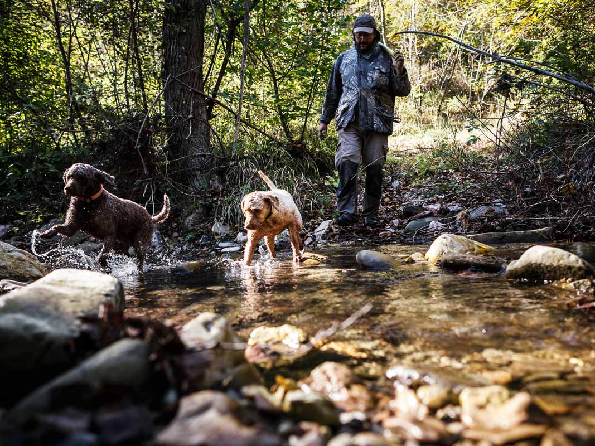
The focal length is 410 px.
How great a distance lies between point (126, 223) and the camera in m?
5.81

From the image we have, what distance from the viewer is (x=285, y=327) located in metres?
2.51

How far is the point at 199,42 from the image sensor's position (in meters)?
8.17

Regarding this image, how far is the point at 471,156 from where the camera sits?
8132mm

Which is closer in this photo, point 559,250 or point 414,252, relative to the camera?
point 559,250

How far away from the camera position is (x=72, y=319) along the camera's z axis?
1947 mm

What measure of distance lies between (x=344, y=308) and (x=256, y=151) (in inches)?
259

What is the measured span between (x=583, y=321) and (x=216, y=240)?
601cm

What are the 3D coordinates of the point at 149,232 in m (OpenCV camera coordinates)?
(-2.19, 0.14, 6.05)

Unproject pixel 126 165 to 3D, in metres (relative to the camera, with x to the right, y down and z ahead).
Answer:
(-3.55, -1.18, 8.45)

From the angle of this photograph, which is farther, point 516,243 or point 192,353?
point 516,243

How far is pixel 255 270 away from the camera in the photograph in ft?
16.4

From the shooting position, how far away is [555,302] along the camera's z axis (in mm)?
2755

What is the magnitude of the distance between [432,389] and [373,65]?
19.9 ft

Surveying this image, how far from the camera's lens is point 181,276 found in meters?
4.93

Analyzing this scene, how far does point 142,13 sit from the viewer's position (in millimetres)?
8290

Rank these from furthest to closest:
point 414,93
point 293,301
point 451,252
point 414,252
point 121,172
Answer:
point 414,93
point 121,172
point 414,252
point 451,252
point 293,301

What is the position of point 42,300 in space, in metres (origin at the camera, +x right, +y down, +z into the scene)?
(-1.28, 0.39, 2.04)

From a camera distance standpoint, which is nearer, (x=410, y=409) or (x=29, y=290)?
(x=410, y=409)

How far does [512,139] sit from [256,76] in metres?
5.42

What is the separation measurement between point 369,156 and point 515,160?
7.34 ft

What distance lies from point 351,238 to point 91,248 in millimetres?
4727

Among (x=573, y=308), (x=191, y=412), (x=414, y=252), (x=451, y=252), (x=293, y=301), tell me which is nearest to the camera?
(x=191, y=412)
